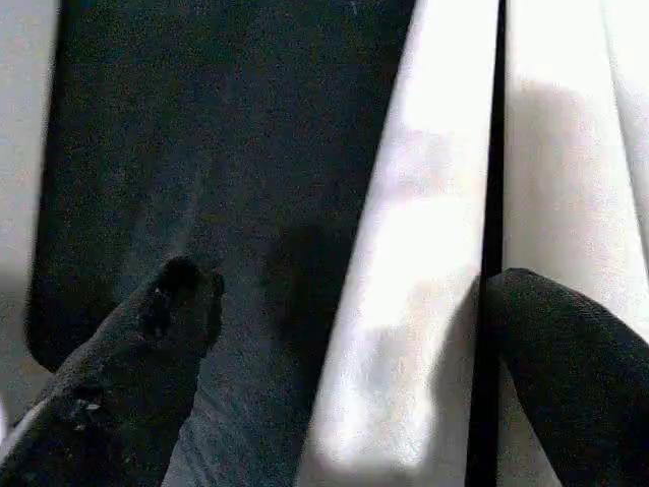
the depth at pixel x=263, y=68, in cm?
Estimated at 19.6 centimetres.
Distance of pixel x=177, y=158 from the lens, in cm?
Around 17.7 centimetres.
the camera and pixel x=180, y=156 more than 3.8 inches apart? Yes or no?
yes
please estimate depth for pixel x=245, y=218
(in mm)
Depth: 167 millimetres.
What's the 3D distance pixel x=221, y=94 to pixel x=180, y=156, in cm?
Close to 3.8 centimetres.
